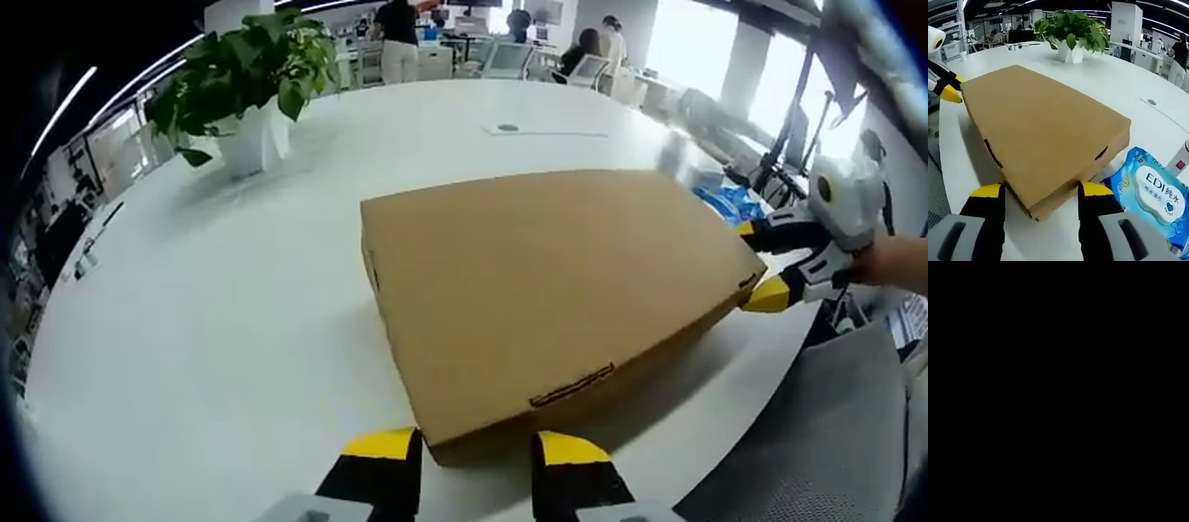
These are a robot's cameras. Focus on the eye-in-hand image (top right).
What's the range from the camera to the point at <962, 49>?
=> 146.0 centimeters
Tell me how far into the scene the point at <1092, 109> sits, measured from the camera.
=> 16.1 centimeters
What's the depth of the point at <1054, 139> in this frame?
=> 12.6 centimeters
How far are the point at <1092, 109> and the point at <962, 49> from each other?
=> 234.8 centimeters
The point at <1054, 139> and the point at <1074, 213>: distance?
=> 11.0 centimeters
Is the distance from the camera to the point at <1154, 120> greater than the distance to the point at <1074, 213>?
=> yep
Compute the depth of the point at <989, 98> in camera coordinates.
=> 17.9 centimeters
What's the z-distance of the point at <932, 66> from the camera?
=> 17.3 centimeters
